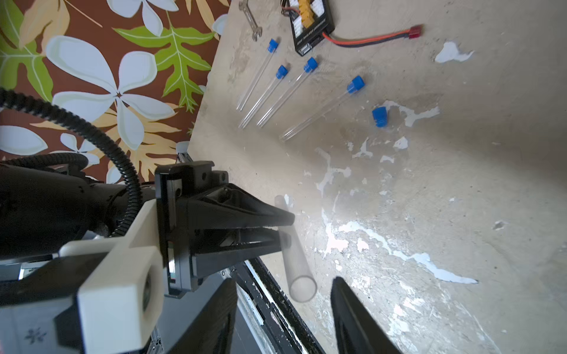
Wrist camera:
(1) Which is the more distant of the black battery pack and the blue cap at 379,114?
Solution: the black battery pack
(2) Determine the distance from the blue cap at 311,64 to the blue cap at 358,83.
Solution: approximately 94 mm
